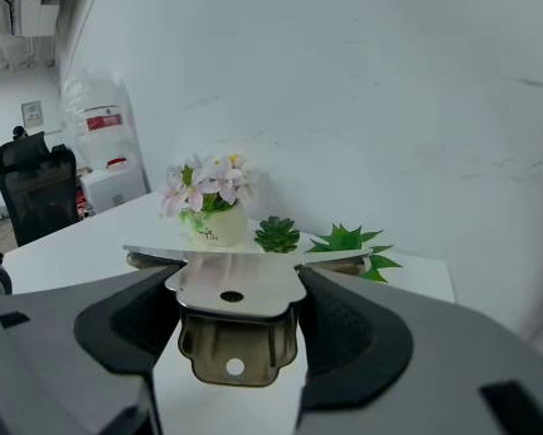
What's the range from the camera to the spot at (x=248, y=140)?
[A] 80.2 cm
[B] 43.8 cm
[B]
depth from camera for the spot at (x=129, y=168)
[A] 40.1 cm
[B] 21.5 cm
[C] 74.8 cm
[C]
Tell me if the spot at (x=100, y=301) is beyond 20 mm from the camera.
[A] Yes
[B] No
[A]
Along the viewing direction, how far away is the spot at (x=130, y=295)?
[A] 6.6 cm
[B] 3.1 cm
[A]
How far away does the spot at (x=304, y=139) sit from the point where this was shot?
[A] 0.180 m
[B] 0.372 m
[B]
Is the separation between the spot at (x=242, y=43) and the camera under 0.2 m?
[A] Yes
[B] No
[B]
